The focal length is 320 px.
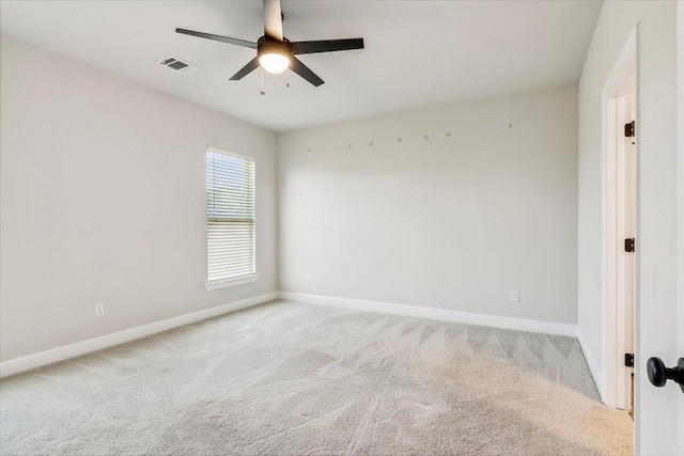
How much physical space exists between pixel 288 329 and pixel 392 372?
5.00 ft

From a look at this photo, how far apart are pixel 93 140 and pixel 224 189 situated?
161cm

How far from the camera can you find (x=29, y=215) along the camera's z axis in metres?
2.68

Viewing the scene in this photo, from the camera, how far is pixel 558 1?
2.19m

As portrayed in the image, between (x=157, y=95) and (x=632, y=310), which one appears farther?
(x=157, y=95)

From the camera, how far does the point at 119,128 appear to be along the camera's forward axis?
10.8 ft

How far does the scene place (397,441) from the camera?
1.78 m

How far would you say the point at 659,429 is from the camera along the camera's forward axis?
2.87ft

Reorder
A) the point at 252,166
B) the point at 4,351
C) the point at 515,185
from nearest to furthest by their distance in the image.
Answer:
1. the point at 4,351
2. the point at 515,185
3. the point at 252,166

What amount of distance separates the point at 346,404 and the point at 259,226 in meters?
3.37

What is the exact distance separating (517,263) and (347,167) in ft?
8.45

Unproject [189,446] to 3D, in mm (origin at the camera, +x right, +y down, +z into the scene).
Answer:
(-827, 1190, 1736)

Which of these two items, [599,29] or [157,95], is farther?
[157,95]

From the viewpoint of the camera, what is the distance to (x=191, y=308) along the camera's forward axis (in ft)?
13.2

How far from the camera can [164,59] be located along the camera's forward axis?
292 cm

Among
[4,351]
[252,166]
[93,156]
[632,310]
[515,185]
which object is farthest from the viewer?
[252,166]

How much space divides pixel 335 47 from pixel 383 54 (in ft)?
2.97

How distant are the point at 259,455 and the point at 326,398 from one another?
2.12ft

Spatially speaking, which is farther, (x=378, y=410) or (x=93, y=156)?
(x=93, y=156)

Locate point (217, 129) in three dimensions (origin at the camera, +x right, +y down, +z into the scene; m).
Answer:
(-1.69, -1.33, 4.33)

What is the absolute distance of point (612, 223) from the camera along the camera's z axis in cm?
209

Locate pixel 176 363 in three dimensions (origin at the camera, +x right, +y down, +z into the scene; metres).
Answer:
(-1.44, 1.19, 2.80)

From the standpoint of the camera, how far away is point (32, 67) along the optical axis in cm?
270
